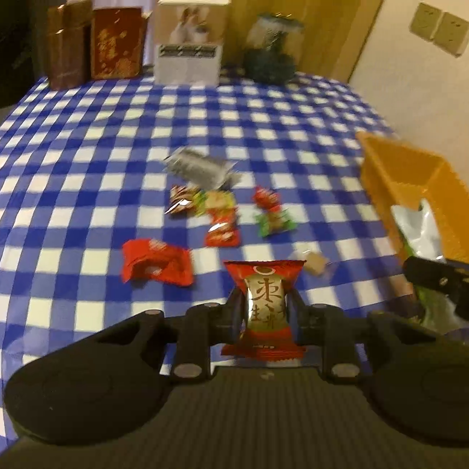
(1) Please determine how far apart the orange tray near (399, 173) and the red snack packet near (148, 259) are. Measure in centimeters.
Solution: 40.5
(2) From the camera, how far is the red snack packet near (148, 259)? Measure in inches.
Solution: 8.6
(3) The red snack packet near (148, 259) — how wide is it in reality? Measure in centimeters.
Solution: 3.6
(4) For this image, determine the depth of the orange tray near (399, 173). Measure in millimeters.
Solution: 416
